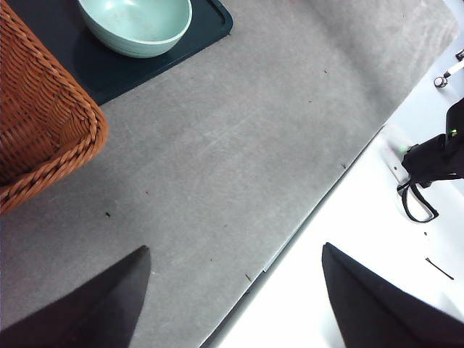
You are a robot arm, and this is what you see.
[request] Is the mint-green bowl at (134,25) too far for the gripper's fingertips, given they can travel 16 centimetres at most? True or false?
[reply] True
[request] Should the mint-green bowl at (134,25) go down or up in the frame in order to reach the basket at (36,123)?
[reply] Down
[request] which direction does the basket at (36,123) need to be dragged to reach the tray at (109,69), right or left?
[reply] Right
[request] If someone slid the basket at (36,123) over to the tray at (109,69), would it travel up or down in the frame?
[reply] Up
